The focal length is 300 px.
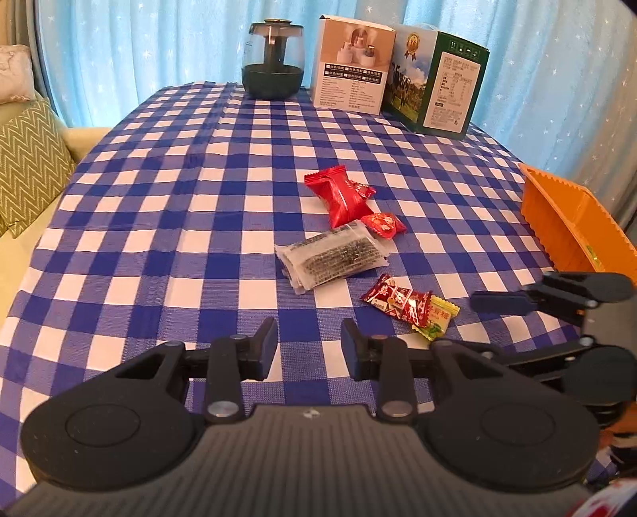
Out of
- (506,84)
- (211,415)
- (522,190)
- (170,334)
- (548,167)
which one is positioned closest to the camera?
(211,415)

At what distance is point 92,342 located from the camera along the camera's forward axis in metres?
0.163

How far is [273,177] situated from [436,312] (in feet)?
0.725

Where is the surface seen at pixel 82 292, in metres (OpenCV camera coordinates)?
(-0.185, 0.034, 0.189)

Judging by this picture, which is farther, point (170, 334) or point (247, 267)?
point (247, 267)

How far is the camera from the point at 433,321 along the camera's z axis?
20.3cm

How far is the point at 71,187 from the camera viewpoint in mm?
271

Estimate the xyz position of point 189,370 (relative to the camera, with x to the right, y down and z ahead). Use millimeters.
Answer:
(-40, 39, 87)

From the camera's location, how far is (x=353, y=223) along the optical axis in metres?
0.255

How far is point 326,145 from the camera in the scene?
395mm

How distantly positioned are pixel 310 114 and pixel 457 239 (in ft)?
1.110

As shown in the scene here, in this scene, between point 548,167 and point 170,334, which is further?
point 548,167

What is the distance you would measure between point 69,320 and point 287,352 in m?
0.173

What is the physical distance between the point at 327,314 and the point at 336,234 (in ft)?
0.218

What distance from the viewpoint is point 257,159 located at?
0.347 meters

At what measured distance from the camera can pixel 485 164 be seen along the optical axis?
1.437 ft

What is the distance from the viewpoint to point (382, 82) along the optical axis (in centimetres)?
48.9
